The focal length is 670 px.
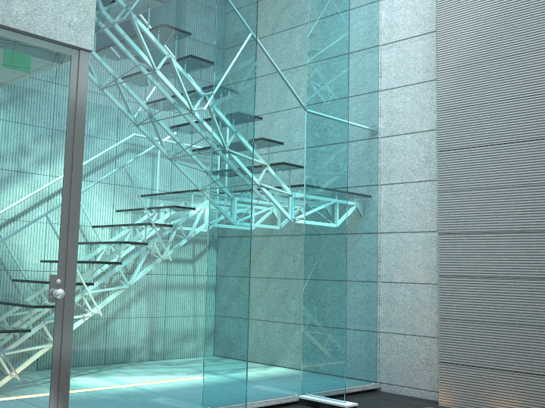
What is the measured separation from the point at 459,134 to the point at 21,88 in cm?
315

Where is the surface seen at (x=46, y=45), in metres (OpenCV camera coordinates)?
(-1.20, -0.85, 3.49)

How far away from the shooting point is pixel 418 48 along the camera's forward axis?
5.56 metres

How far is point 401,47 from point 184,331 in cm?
308

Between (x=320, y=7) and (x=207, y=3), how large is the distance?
1059 millimetres

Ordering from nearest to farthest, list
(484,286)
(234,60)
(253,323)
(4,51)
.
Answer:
1. (4,51)
2. (234,60)
3. (253,323)
4. (484,286)

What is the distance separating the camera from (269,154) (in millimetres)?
4721

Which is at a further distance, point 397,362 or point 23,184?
point 397,362

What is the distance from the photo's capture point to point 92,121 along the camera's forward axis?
145 inches

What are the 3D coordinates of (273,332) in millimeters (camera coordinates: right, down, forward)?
(3, 886, 4650)

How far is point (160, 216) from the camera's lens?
3986 millimetres

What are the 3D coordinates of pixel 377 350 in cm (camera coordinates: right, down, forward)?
(85, 119, 554)

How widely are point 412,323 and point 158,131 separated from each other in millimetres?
2627

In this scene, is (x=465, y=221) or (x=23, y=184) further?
(x=465, y=221)

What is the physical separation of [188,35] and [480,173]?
2288 mm

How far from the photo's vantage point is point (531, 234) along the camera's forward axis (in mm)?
4614

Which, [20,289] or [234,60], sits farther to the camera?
[234,60]

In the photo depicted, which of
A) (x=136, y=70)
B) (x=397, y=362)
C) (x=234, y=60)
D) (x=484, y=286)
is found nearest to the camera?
(x=136, y=70)

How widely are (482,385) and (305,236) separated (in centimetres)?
158

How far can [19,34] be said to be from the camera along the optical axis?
11.1ft

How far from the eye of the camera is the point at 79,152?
3591 mm

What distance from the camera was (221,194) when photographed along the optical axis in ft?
13.8

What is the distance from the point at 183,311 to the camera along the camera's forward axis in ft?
13.4
